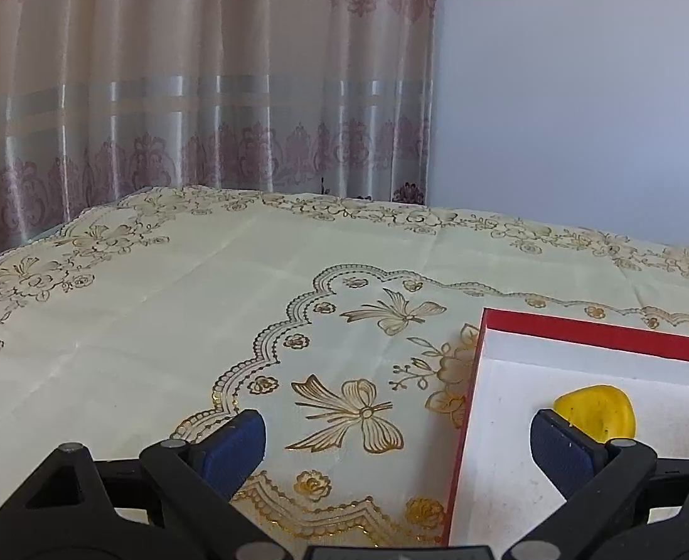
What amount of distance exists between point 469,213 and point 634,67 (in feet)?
2.427

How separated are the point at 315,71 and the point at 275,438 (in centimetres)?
95.0

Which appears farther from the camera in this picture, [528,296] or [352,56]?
[352,56]

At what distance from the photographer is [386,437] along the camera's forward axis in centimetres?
23.3

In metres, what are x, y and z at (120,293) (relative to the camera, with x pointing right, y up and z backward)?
(-0.197, -0.010, -0.379)

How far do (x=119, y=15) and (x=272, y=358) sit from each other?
763mm

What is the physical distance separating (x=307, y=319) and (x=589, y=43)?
1059mm

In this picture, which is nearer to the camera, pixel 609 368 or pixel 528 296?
pixel 609 368

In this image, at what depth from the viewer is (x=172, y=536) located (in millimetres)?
62

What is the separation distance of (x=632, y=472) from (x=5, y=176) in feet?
2.749

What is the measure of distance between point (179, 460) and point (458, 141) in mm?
1299

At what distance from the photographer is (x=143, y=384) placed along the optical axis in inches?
10.58

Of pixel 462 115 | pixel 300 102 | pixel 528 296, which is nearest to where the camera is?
pixel 528 296

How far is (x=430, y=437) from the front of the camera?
0.232m

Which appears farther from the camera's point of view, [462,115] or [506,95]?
[462,115]

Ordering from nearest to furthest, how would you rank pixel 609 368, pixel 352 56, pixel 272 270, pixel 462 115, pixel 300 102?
pixel 609 368, pixel 272 270, pixel 300 102, pixel 352 56, pixel 462 115

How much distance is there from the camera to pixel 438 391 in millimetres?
267

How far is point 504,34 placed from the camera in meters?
1.074

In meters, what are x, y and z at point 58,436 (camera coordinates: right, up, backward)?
(-0.165, -0.084, -0.221)

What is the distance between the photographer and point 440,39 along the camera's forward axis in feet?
3.903

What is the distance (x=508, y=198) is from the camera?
1.217 meters

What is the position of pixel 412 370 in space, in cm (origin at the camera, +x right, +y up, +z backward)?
(4.2, -5.6, -28.8)

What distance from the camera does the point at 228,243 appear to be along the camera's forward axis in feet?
1.606
